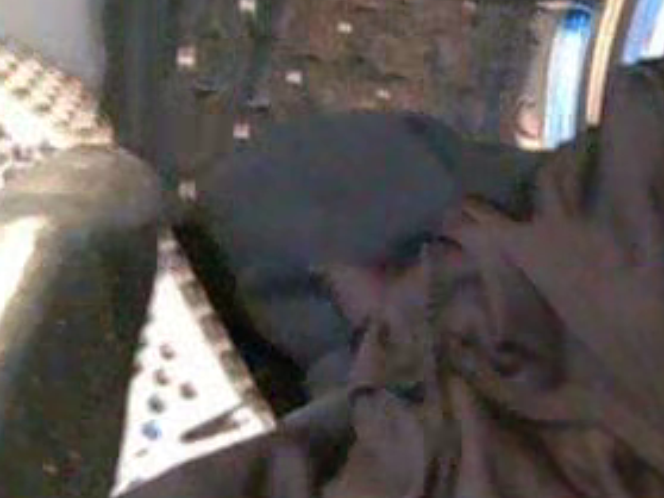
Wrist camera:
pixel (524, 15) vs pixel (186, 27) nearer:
Pixel (186, 27)
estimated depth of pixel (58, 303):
7 centimetres
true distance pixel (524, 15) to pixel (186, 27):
26 centimetres
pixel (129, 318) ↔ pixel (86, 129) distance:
23 centimetres
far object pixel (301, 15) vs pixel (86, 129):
Pixel (301, 15)
